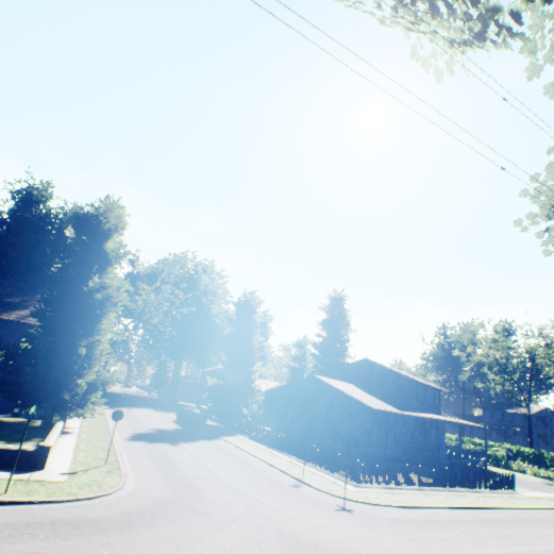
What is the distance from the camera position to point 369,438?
1146 inches

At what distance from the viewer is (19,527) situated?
7.82 m

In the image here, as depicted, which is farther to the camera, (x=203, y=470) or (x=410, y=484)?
(x=410, y=484)

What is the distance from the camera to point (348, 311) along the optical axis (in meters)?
63.5

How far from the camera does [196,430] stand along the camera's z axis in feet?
100

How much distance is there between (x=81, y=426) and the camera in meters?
22.2

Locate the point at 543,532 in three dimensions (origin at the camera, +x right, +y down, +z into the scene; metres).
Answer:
(12.13, 11.67, 14.99)

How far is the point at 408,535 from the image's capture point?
38.4 feet

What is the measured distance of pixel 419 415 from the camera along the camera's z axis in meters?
30.2

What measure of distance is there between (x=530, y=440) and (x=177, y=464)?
201 ft

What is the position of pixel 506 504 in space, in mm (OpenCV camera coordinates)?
(13313, 13287, 19176)

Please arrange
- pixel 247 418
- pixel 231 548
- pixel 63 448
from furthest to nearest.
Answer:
pixel 247 418 > pixel 63 448 > pixel 231 548

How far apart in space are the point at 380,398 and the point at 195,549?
3087 centimetres

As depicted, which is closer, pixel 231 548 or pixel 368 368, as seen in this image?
pixel 231 548

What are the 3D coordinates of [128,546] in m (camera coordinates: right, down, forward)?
(-3.64, 6.59, 7.76)

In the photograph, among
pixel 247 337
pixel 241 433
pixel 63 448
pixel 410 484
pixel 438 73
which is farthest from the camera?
pixel 247 337

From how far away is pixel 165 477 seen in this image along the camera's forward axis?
13972 millimetres

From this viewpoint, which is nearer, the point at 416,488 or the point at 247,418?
the point at 416,488

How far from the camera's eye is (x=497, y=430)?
2919 inches

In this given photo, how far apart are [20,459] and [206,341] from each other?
6155 centimetres

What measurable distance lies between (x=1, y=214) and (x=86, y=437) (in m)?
44.3

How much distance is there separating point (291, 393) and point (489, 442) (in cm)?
4477

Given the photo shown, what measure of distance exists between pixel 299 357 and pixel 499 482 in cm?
4803
